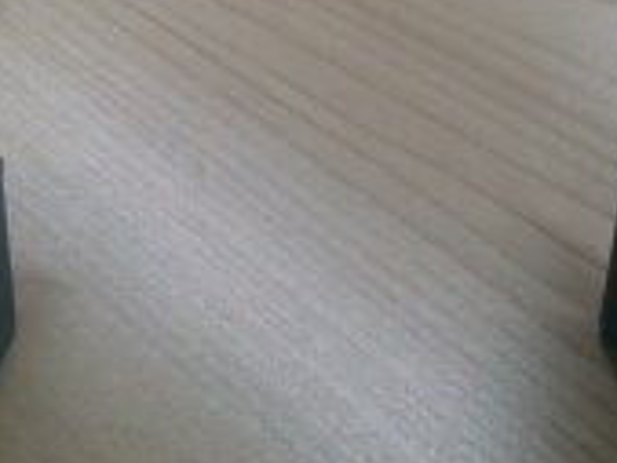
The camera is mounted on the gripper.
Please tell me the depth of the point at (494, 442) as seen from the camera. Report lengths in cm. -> I'd say 10.0 centimetres.
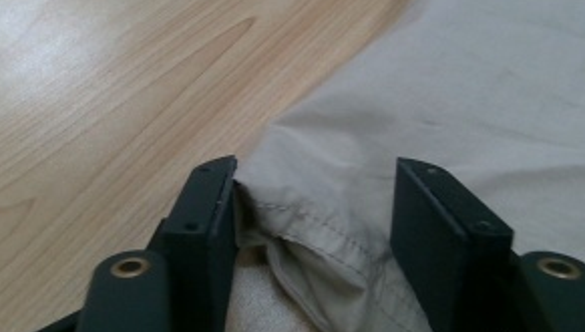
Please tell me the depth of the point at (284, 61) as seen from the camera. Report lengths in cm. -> I'd say 14.2 centimetres.
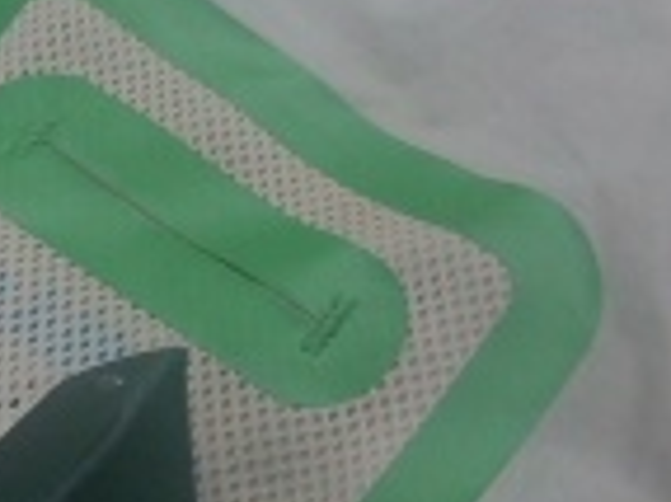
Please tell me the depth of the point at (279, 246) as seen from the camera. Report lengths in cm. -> I'd say 11.9 centimetres.
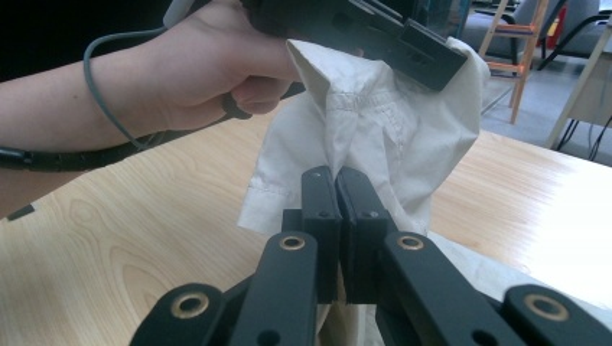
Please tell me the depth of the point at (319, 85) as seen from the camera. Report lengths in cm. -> I'd say 12.9 centimetres.
